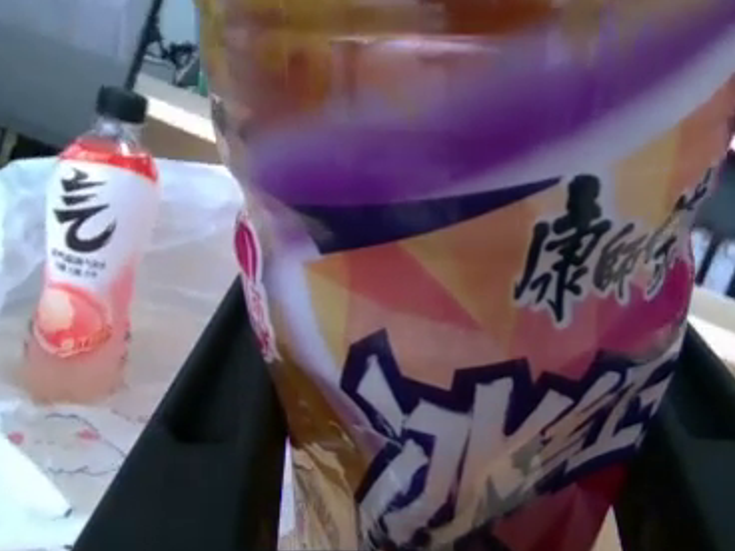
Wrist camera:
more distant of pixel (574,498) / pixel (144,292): pixel (144,292)
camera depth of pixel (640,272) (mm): 67
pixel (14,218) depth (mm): 420
